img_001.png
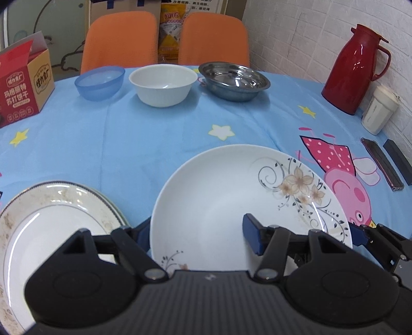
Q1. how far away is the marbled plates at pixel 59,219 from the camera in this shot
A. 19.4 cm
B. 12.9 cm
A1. B

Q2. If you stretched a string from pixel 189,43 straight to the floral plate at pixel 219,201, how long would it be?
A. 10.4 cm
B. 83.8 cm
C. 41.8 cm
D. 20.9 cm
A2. B

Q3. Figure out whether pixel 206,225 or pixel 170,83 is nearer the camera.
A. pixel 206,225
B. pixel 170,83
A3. A

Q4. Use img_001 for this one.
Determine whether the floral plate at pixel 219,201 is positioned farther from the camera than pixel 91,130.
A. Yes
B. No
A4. B

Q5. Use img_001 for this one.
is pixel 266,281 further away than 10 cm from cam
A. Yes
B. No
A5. B

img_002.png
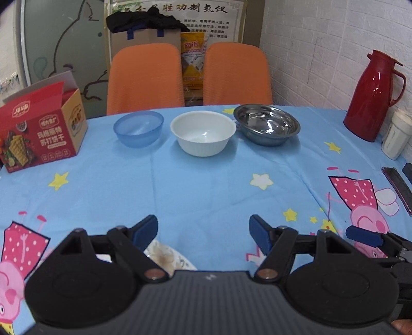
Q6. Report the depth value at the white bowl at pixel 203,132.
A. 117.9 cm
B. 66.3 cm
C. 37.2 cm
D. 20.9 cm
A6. C

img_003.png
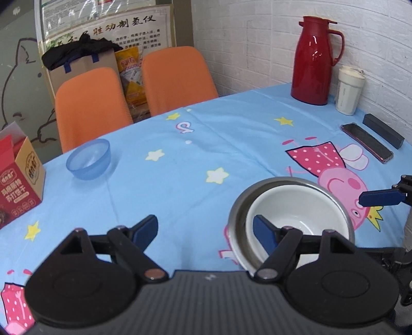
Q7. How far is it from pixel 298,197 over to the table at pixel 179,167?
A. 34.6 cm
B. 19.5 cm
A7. B

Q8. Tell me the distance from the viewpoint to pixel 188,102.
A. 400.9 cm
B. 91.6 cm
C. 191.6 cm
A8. B

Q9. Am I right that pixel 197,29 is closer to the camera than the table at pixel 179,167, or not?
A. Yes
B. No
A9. B

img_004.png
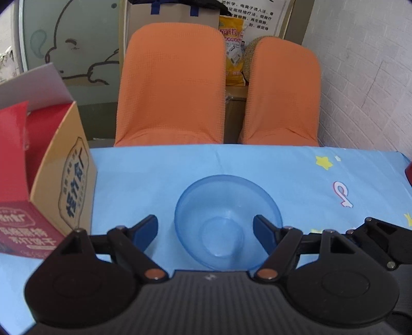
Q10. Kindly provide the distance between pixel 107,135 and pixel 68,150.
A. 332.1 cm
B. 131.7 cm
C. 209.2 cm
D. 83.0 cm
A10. B

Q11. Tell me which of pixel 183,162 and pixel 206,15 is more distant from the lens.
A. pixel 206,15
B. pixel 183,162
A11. A

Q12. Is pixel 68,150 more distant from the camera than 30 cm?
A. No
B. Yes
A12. A

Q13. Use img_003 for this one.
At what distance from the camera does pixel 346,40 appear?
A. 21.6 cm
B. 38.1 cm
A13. B

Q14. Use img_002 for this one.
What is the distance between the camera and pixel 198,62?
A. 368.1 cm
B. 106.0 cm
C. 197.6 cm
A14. B

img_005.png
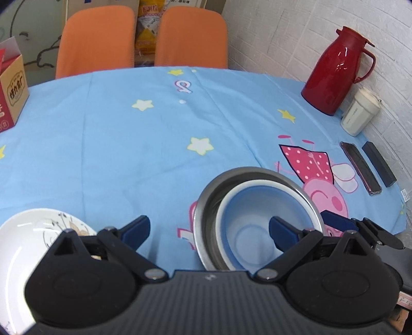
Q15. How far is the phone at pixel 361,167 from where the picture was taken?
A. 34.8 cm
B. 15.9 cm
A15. A

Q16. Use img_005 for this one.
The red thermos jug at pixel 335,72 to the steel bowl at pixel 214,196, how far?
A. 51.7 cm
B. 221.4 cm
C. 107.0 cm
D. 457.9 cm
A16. A

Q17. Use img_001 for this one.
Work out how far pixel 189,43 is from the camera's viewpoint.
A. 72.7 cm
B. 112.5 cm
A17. A

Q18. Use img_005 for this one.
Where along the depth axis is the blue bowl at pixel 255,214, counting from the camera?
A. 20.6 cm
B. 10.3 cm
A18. A

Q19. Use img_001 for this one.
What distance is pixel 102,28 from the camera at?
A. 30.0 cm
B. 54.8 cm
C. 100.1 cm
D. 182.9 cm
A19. B

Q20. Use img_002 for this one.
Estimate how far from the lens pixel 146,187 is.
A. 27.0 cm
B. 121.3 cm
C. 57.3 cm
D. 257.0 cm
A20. A

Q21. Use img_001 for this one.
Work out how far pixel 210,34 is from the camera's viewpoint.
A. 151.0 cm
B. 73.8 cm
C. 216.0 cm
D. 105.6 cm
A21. B

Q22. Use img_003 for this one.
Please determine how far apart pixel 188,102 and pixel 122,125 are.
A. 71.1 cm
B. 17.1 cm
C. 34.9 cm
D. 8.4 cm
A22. C

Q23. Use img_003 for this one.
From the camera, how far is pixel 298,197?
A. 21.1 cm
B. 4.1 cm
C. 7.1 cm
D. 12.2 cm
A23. A

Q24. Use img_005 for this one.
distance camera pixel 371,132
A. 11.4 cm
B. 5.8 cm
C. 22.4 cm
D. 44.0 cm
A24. D

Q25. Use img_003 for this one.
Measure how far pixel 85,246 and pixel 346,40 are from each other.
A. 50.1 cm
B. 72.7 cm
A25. B

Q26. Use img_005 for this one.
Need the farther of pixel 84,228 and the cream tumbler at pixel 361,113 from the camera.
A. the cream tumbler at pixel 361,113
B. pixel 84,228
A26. A

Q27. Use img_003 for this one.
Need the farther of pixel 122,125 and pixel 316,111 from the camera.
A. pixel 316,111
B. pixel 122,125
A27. B

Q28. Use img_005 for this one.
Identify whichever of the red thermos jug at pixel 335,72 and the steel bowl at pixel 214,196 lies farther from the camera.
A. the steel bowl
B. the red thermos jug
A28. B

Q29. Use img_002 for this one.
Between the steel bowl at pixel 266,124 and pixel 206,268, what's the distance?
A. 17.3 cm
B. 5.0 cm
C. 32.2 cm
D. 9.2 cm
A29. C

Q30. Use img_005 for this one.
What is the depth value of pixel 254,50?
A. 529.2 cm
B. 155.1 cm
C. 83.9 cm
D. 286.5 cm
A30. C

